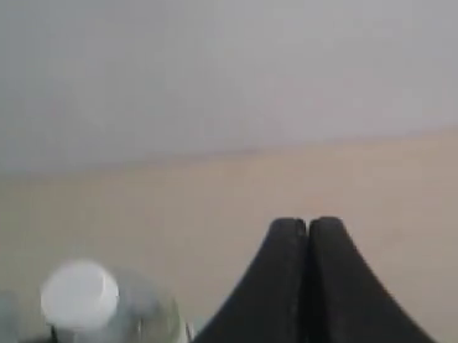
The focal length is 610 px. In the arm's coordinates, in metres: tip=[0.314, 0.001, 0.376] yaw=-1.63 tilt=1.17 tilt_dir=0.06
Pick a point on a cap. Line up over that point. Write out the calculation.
Cap: at (82, 295)
Spot straight below the gripper: below the image
Gap right in the image ≈ -0.170 m
Gap up in the image ≈ 0.104 m
Image right, in the arm's axes = (cos(yaw), sin(yaw)) = (cos(-1.63), sin(-1.63)) = (-0.059, -0.998)
Image up, in the arm's axes = (-sin(yaw), cos(yaw)) = (0.998, -0.059)
Move = gap right × image right + gap up × image up = -0.170 × (-0.059, -0.998) + 0.104 × (0.998, -0.059) = (0.114, 0.164) m
Goal = tip + move = (0.314, 0.001) + (0.114, 0.164) = (0.428, 0.165) m
Distance to move = √(0.114² + 0.164²) = 0.200 m
Lined up before the move (within 0.02 m)? 0.200 ≥ 0.02, so no
